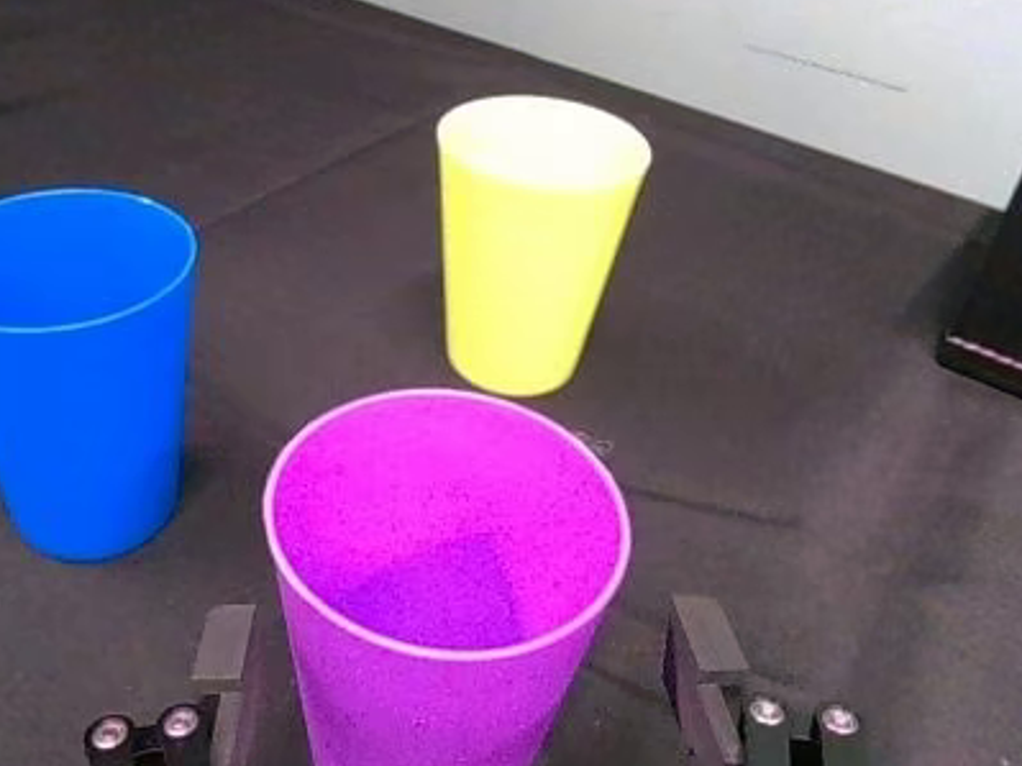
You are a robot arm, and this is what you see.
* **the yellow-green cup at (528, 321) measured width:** 5.2 cm
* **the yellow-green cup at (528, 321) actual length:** 9.5 cm
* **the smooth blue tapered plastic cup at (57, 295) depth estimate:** 27.0 cm
